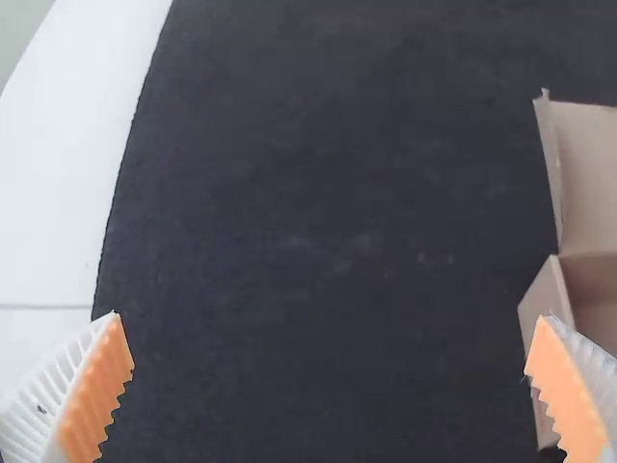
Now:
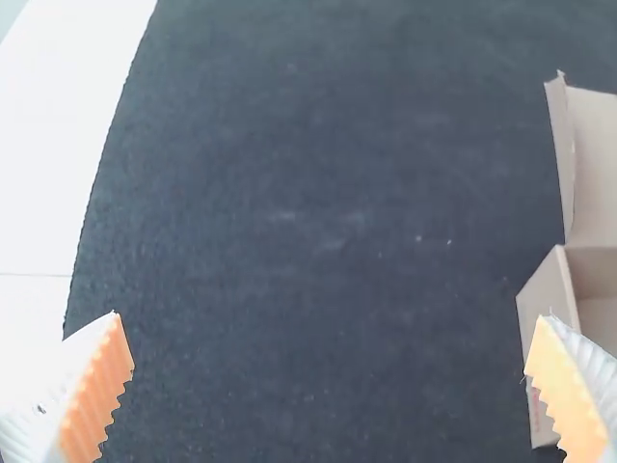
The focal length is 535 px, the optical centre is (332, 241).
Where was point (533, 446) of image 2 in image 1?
[539, 447]
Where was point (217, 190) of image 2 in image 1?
[227, 220]
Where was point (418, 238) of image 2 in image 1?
[421, 257]
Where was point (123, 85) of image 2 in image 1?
[132, 121]
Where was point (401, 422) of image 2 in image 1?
[411, 431]
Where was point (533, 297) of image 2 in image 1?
[532, 306]
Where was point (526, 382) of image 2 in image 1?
[528, 383]
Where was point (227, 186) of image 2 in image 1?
[236, 216]
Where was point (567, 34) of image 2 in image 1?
[558, 50]
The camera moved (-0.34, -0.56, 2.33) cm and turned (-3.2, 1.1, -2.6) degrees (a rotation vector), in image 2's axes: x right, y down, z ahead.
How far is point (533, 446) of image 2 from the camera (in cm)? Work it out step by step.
Match in image 1: (539, 447)
Lens distortion: too large to triangulate
Estimated depth ≈ 34.7 cm
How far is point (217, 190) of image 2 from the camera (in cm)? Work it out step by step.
Match in image 1: (227, 220)
Lens distortion: small
Corrected for the turn = (227, 220) rotated by (3.2, -1.1, 2.6) degrees = (218, 185)
Shift in y = 185 - 190 = -5 px, too small to triangulate
Estimated depth ≈ 44.6 cm
